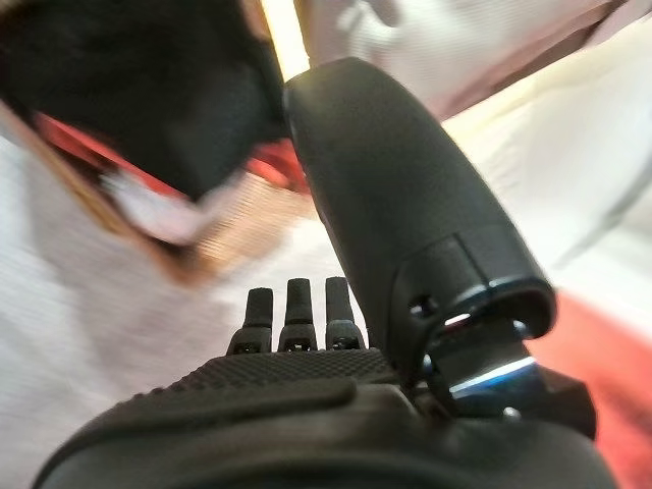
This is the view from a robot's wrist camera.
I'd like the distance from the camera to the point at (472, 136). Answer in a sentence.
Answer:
Looking through the camera, the point at (472, 136) is about 113.4 cm away.
